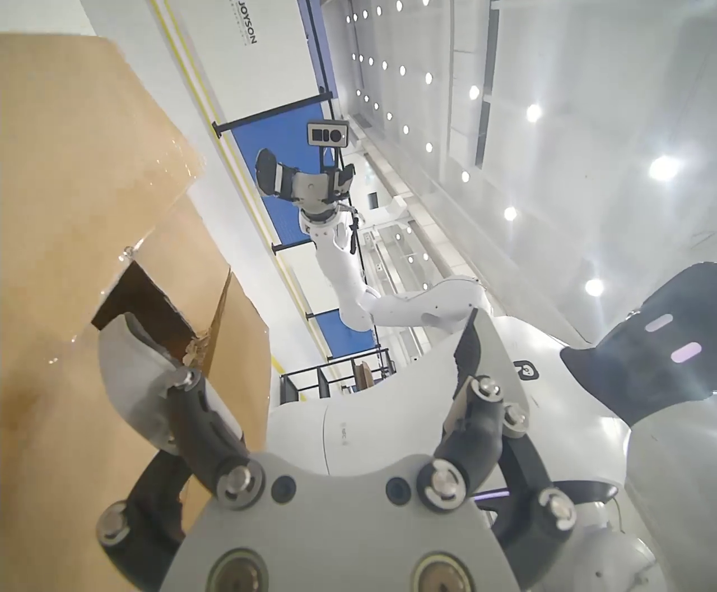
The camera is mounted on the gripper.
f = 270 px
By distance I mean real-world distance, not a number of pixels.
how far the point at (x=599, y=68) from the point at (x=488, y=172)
approx 2.52m
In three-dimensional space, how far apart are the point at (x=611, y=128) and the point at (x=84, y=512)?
5.88m or so.
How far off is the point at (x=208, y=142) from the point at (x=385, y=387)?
The distance is about 2.78m.
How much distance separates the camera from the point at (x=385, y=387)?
Roughly 0.51m.
